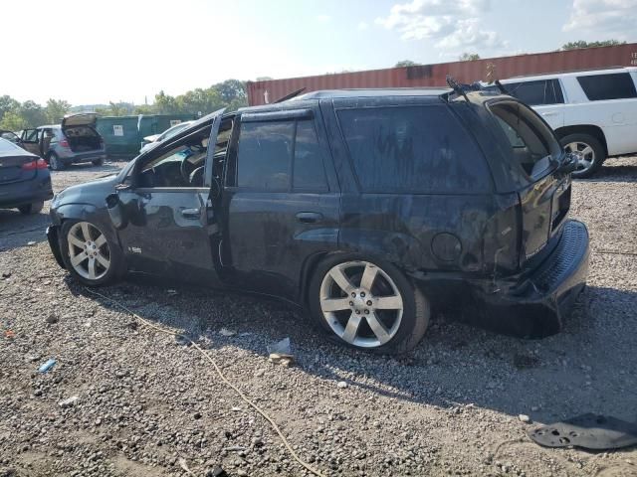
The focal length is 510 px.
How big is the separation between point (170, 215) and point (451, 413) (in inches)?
104

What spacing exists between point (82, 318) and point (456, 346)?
3096 millimetres

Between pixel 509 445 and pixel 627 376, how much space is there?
41.7 inches

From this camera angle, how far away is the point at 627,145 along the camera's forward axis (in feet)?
29.9

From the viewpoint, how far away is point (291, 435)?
273 cm

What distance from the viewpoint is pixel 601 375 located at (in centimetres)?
312

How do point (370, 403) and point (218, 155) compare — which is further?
point (218, 155)

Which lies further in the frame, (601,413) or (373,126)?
(373,126)

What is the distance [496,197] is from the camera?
2938 mm

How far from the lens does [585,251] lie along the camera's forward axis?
361 centimetres

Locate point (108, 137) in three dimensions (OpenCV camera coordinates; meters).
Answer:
(-8.53, -4.11, 20.86)

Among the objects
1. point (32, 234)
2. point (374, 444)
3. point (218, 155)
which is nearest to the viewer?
point (374, 444)

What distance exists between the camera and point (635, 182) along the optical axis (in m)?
8.83

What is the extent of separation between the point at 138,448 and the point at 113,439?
18 cm

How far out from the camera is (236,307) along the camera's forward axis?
443 cm

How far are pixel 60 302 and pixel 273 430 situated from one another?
2.95 meters

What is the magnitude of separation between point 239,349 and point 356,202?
139cm

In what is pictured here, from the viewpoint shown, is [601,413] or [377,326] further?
[377,326]

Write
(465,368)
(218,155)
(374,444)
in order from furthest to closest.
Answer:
(218,155), (465,368), (374,444)

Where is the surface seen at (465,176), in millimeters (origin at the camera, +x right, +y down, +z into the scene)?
(867, -367, 3025)

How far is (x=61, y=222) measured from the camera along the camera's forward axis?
16.4 feet

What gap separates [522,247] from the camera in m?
3.05

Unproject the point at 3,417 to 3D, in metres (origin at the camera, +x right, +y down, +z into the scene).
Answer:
(-1.88, 1.07, 3.05)
